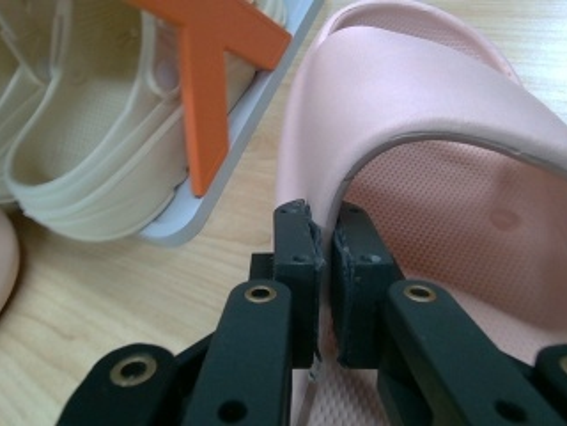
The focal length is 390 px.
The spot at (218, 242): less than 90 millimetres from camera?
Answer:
No.
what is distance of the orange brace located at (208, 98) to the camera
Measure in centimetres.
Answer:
Roughly 21.4 centimetres.
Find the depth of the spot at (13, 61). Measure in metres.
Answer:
Roughly 0.286 metres from the viewpoint.
